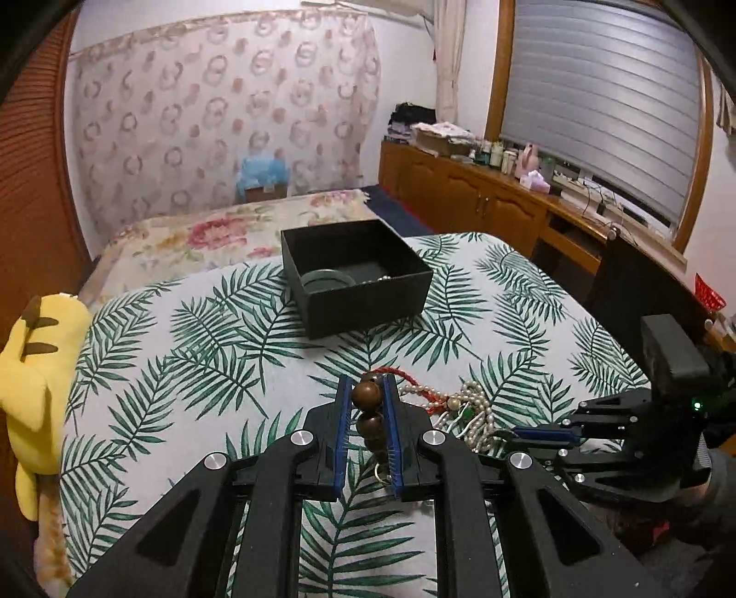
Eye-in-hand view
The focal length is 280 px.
Which object, the black box located at (368, 304) or the wooden cabinet located at (483, 203), has more distance to the camera?
Answer: The wooden cabinet
Which object, the surface at (144, 393) or the surface at (193, 345), has more distance to the camera?
Answer: The surface at (193, 345)
Which object, the surface at (470, 227) or the surface at (210, 330), has more distance to the camera?
Answer: The surface at (470, 227)
Which object, the surface at (215, 177) or the surface at (593, 397), has more distance to the camera?
Answer: The surface at (215, 177)
how far away is the surface at (169, 243) from the camera in this shot
(in inches)
Answer: 36.5 in
Estimate how far the wooden cabinet located at (483, 203) lies from the surface at (193, 345) in the physical scene. (in inches)
Answer: 61.5 in
What's the as-the-crow-flies distance from the surface at (593, 397) to the black box located at (368, 304) in inches?
Answer: 10.6 in
